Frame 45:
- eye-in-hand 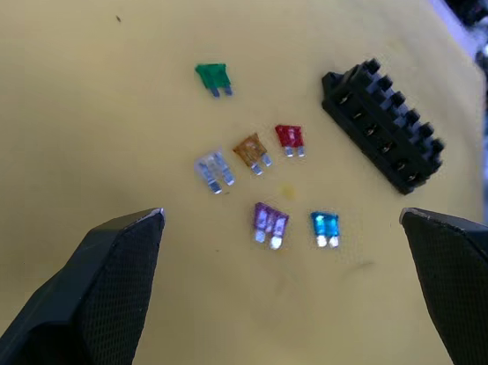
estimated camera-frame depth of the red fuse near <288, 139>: 20.5 centimetres
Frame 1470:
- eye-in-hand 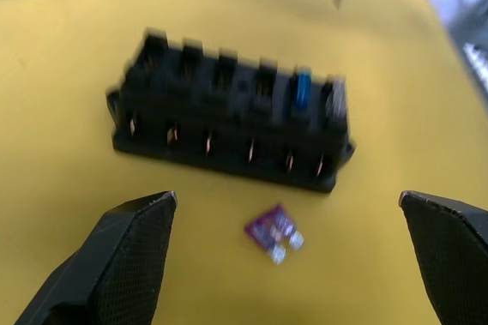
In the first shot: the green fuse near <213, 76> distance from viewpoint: 18.9 centimetres
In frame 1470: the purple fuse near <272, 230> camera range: 12.9 centimetres
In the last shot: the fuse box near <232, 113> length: 8.9 centimetres
